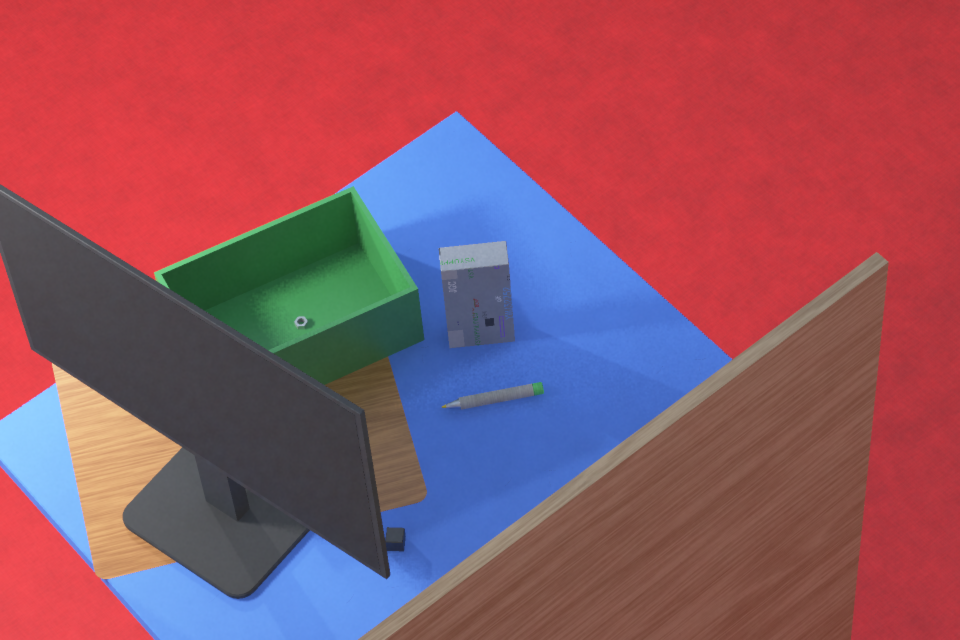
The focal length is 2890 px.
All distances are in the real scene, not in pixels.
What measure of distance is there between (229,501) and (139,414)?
166mm

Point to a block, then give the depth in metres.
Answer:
[395, 539], 3.753 metres

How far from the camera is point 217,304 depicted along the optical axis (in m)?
4.011

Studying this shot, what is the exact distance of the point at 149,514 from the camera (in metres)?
3.812

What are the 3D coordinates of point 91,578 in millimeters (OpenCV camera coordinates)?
(-632, 421, 4707)

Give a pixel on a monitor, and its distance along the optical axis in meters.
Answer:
[207,400], 3.538 meters

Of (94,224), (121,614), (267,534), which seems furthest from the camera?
(94,224)

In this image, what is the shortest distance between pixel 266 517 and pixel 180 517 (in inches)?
4.49

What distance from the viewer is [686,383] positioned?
3.897m

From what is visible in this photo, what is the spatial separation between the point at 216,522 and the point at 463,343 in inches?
16.73

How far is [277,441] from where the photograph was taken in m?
3.487

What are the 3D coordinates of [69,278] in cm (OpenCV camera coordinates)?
(-50.3, -5.1, 354.7)

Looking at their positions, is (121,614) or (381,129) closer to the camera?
(121,614)

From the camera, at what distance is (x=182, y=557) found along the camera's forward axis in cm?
377.1

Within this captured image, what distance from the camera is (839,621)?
409.1 cm

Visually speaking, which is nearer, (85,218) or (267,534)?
(267,534)

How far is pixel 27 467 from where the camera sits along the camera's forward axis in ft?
12.722

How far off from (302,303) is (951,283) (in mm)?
1416

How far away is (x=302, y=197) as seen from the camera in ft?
16.859
